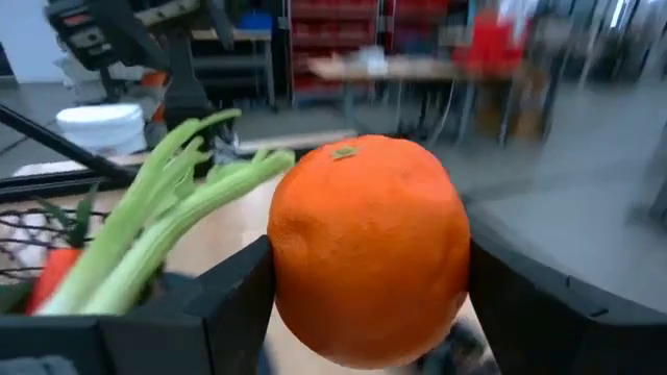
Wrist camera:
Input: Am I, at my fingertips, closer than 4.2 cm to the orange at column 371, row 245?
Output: yep
